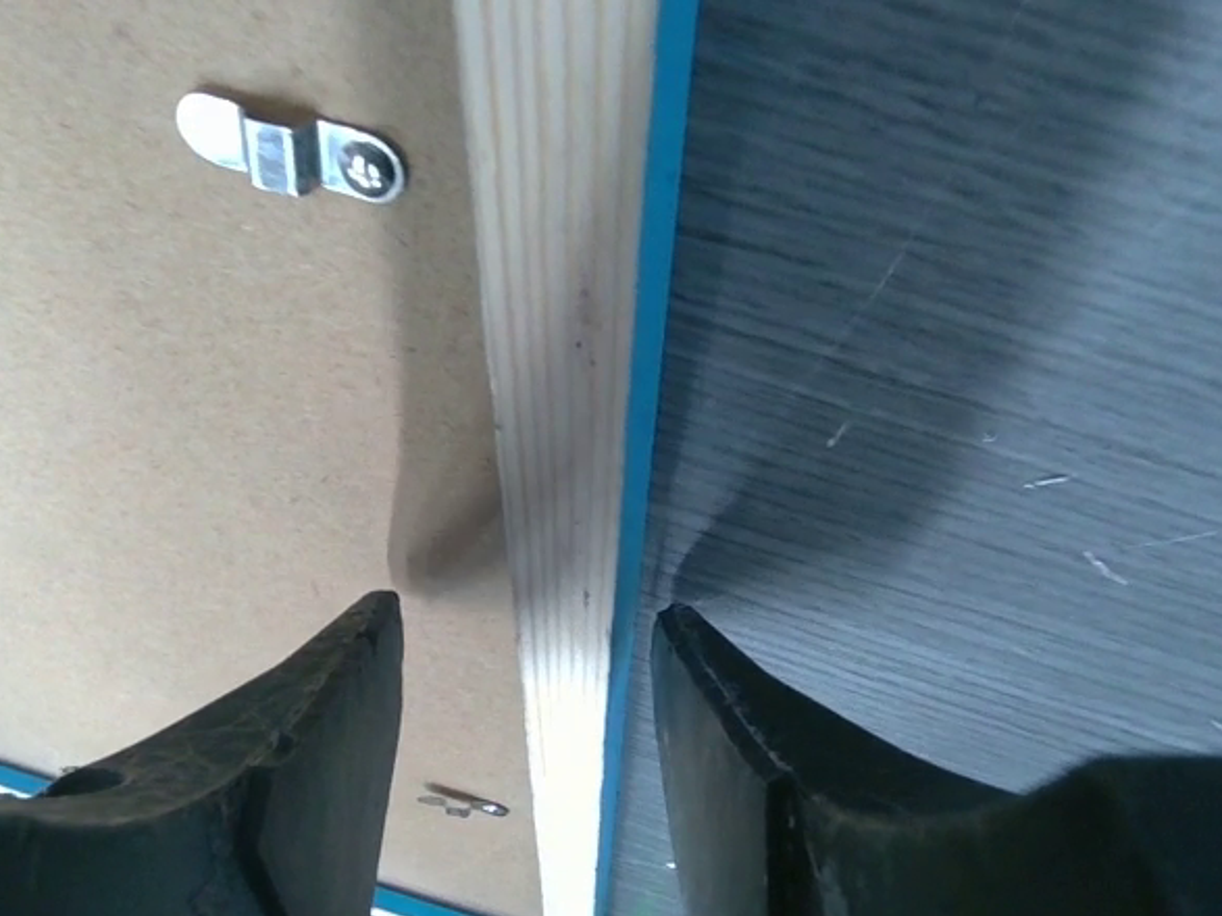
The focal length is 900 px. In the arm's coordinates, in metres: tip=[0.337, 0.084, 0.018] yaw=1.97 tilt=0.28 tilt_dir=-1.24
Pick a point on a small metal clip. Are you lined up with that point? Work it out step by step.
Small metal clip: at (292, 157)
Where the gripper would land: (524, 620)
Gap right in the image ≈ -0.022 m
Gap up in the image ≈ 0.080 m
Image right, in the arm's axes = (cos(yaw), sin(yaw)) = (cos(1.97), sin(1.97)) = (-0.389, 0.921)
Image up, in the arm's axes = (-sin(yaw), cos(yaw)) = (-0.921, -0.389)
Move = gap right · image right + gap up · image up = -0.022 · (-0.389, 0.921) + 0.080 · (-0.921, -0.389) = (-0.065, -0.051) m
New position = tip + move = (0.337, 0.084) + (-0.065, -0.051) = (0.272, 0.033) m
Distance to move = √((-0.065)² + (-0.051)²) = 0.083 m
Lined up (within 0.02 m)? 0.083 ≥ 0.02, so no
